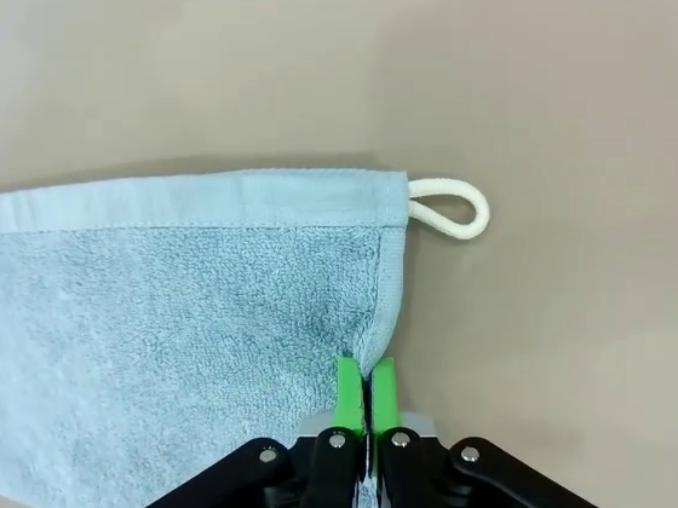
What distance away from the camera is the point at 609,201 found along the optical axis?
144mm

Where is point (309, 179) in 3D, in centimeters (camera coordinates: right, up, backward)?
(-0.9, 2.3, -13.3)

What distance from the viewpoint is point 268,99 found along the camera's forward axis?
147mm

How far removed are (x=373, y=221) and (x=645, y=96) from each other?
4.76 inches

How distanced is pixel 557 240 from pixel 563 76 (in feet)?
0.200

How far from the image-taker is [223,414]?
0.151 metres

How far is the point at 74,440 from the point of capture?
0.165m

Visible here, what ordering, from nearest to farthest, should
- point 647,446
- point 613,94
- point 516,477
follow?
1. point 516,477
2. point 613,94
3. point 647,446

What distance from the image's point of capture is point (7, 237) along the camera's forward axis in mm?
150

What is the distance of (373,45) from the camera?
0.141m

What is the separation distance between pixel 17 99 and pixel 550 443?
0.940 ft

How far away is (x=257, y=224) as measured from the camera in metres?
0.136

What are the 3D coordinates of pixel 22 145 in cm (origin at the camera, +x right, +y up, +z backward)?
(-14.4, 5.0, -15.8)

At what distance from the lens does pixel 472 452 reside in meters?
0.092

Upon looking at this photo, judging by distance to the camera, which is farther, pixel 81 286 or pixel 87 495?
pixel 87 495

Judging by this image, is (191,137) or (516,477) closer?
(516,477)

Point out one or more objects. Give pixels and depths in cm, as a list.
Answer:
- terry cloth [150, 292]: 14.6 cm

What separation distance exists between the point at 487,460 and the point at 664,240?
12.4 cm
